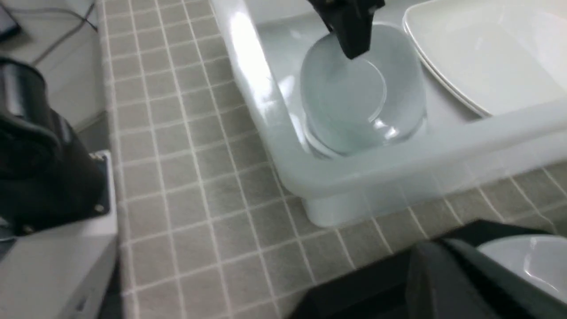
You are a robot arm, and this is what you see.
Q1. How far apart are the surface at (241, 127) and the surface at (52, 274) in real space, point to point?
A1. About 24.4 cm.

Q2. Quick one: the surface at (93, 148) or the surface at (52, 274), which is farther out from the camera?
A2. The surface at (93, 148).

Q3. Identify the one closer to the camera: the surface at (502, 139) or the surface at (61, 110).
A3. The surface at (502, 139).

Q4. quick q: the surface at (315, 194) under 49 cm from the cam?
A4. Yep.

Q5. How far away from the viewer does the surface at (241, 127) sit?
A5. About 46.8 cm.

Q6. Let me know the depth of the surface at (134, 247).
A6. About 38.8 cm.

